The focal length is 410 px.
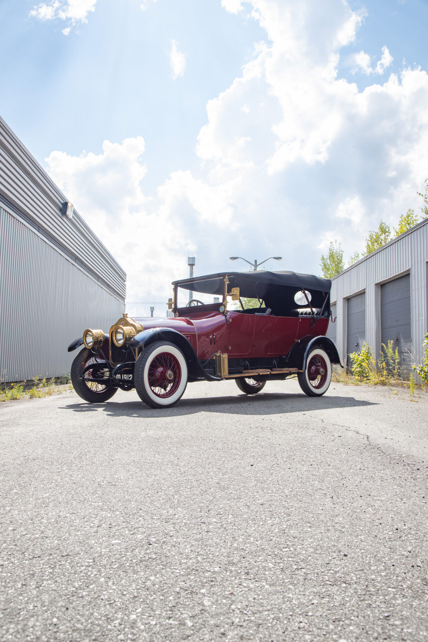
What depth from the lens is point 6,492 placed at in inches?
93.4

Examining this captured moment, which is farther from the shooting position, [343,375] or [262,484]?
[343,375]

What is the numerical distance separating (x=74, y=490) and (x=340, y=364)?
7273mm

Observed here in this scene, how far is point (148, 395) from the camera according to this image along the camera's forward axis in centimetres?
555

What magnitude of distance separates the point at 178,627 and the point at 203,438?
2522 mm

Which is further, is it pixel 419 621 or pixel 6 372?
pixel 6 372

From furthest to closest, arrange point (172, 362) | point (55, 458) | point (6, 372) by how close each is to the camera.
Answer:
1. point (6, 372)
2. point (172, 362)
3. point (55, 458)

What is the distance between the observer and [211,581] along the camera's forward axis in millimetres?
1509

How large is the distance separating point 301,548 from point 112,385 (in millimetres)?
4786

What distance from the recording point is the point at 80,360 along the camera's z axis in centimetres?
657

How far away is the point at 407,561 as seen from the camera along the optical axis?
168 centimetres

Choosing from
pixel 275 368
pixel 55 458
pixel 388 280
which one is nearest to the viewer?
pixel 55 458

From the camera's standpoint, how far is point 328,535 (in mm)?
1896

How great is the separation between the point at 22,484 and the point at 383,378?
36.4 ft

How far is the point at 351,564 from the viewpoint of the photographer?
1.64 meters

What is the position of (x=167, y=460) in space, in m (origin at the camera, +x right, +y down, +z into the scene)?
(-0.34, 1.03, 3.05)

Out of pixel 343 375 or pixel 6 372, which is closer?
pixel 6 372

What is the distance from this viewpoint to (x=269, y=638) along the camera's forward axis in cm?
124

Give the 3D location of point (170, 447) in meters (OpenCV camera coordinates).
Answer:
(-0.37, 1.05, 3.44)

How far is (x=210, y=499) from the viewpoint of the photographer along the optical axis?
2.31m

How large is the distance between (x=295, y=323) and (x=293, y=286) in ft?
2.43

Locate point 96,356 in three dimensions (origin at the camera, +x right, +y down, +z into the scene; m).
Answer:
(-1.88, 0.57, 6.61)

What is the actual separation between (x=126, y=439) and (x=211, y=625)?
8.31 ft
